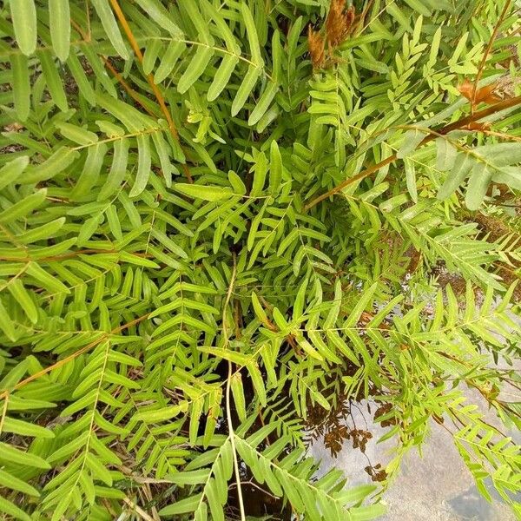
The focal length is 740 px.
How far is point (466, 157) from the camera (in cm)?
59.2
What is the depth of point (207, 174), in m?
0.82
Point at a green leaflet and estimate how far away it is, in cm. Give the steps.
Location: (21, 85)
Endpoints: (18, 54), (23, 121)
Span in pixels = √((23 - 18)² + (121 - 54)²) = 67 px
Actual span ≈ 5.7 cm
Depth = focal length · actual span / span in pixels = 740 · 5.7 / 67 = 63.0 cm
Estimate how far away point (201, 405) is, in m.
0.74
